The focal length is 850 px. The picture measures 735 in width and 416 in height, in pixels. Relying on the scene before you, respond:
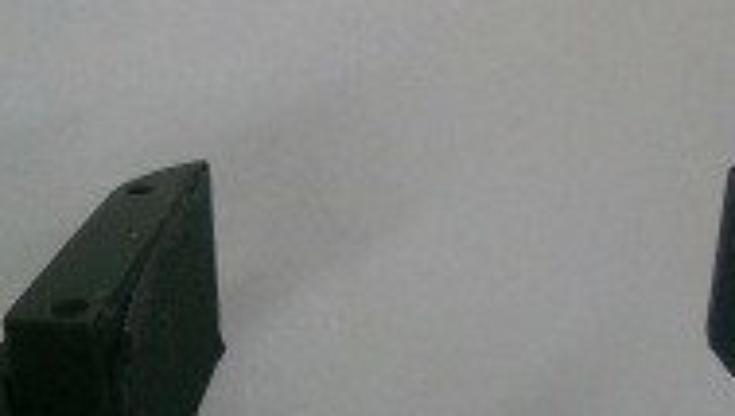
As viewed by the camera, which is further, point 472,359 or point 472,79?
point 472,79

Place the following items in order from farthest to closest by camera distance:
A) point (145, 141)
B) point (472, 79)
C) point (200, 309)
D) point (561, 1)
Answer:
point (561, 1) > point (472, 79) > point (145, 141) > point (200, 309)

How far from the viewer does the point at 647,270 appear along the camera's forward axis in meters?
0.187

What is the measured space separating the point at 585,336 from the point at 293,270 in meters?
0.064

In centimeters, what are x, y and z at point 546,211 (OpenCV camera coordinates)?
(3.8, 0.1, 17.9)

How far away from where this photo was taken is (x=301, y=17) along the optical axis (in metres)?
0.167

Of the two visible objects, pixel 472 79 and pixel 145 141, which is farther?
pixel 472 79

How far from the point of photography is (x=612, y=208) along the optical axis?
18.8 cm

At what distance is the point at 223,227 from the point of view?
0.145m

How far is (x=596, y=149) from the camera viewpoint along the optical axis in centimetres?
19.2

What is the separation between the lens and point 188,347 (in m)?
0.091

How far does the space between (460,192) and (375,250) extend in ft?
0.081

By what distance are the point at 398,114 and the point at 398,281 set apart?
3.5 cm

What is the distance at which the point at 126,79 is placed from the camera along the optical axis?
14.6cm

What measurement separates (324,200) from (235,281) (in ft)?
0.078

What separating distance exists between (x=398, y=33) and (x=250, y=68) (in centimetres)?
3.6

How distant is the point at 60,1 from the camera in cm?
14.6

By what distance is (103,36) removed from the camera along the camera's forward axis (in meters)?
0.147

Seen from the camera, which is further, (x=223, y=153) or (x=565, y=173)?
(x=565, y=173)

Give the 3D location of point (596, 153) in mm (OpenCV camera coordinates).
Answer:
(52, -12, 192)

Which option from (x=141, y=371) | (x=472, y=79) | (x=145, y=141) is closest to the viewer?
(x=141, y=371)

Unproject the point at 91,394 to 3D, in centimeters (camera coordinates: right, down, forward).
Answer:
(-2.2, 1.5, 6.9)

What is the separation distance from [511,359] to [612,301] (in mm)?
31
